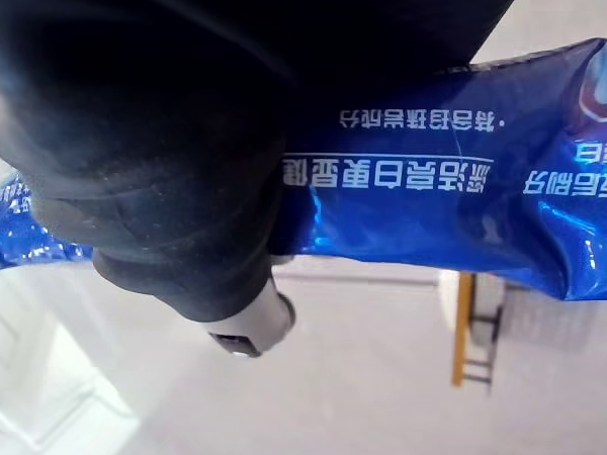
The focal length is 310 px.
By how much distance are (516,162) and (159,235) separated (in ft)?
0.249

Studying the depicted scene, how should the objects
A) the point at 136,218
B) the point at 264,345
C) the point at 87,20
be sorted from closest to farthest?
the point at 87,20 → the point at 136,218 → the point at 264,345

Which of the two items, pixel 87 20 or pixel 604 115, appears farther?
pixel 604 115

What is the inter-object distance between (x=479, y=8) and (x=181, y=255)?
0.080 metres

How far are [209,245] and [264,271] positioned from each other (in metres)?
0.024

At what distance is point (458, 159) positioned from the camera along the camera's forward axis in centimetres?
7.1

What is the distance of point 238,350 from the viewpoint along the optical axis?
0.114m

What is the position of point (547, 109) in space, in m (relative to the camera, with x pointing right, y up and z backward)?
(0.051, 0.025, -0.066)

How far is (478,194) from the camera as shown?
6.8cm

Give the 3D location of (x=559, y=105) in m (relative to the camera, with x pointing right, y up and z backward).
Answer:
(0.054, 0.025, -0.065)

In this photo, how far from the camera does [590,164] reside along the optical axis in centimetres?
6.2

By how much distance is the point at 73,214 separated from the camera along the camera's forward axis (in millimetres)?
53

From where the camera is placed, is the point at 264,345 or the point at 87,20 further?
the point at 264,345

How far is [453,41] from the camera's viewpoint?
2.73 inches

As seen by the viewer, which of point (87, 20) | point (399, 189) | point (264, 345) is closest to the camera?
point (87, 20)

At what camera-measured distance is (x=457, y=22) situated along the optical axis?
0.206 feet

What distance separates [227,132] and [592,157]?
7.1 centimetres

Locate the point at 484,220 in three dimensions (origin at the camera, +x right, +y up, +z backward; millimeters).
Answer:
(40, 1, -68)

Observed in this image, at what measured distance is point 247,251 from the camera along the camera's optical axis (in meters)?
0.072

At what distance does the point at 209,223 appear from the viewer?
59mm

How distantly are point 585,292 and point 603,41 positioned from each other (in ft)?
0.216
